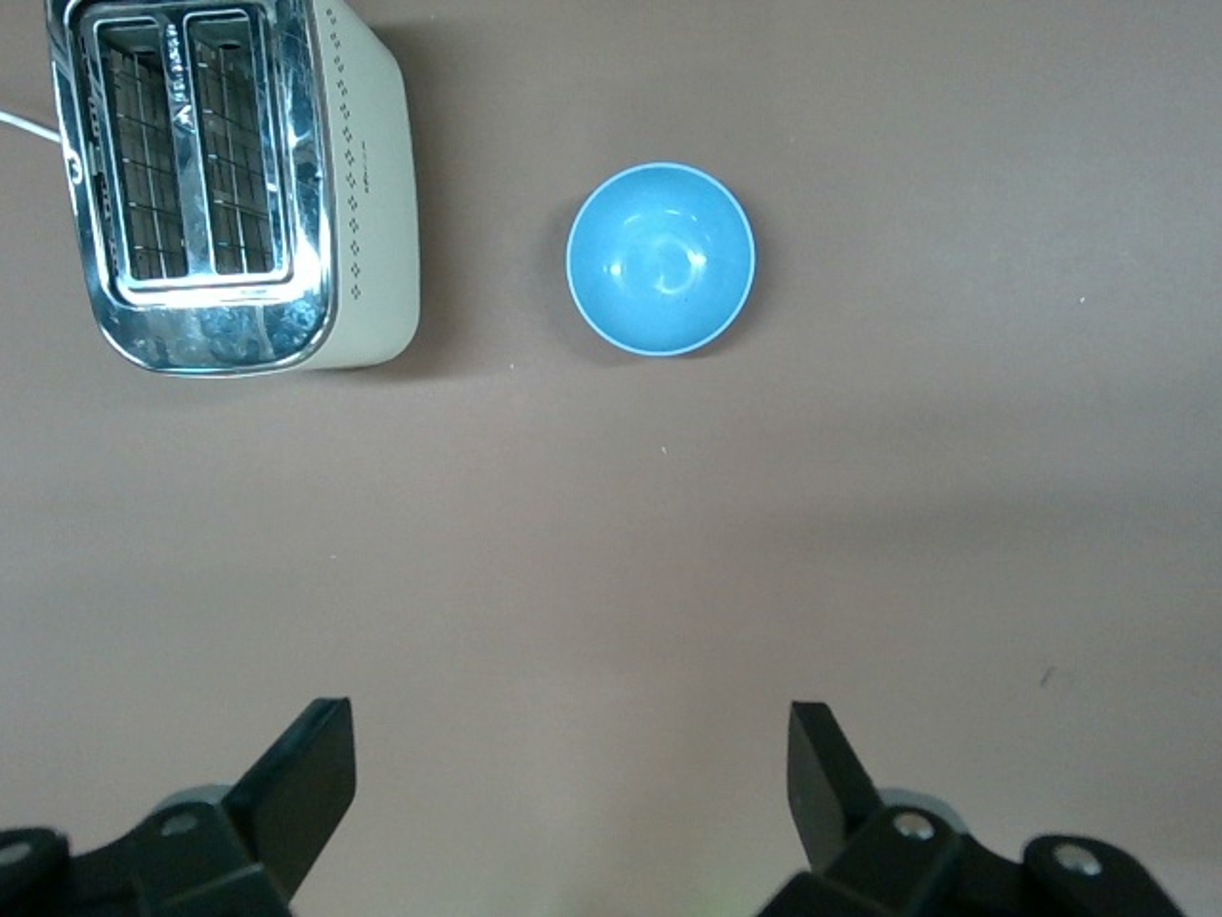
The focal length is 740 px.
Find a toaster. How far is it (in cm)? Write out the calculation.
Position in the image: (235, 134)
Edge pixels: (72, 193), (413, 167)
Size in the image = sqrt((413 - 72)^2 + (193 - 167)^2) = 342 px
Physical size ≈ 21.1 cm
Depth = focal length * physical size / size in the image = 740 * 21.1 / 342 = 45.7 cm
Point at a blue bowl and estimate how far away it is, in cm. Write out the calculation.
Position in the image: (659, 239)
Edge pixels: (661, 163), (661, 354)
Size in the image = 354 - 163 = 191 px
Physical size ≈ 13.8 cm
Depth = focal length * physical size / size in the image = 740 * 13.8 / 191 = 53.5 cm
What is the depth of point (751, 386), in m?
0.591
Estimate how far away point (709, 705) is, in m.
0.632
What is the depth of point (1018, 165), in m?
0.550
